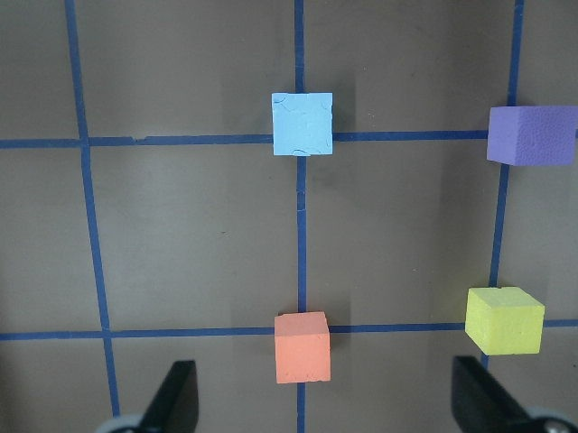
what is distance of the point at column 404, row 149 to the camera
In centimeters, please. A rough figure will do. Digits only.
48
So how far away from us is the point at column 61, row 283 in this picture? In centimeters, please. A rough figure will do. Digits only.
50
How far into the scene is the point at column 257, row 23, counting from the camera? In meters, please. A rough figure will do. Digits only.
0.44
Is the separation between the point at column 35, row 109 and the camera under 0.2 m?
No
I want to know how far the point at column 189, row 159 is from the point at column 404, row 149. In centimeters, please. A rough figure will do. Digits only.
24
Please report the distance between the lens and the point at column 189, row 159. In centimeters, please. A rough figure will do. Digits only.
47
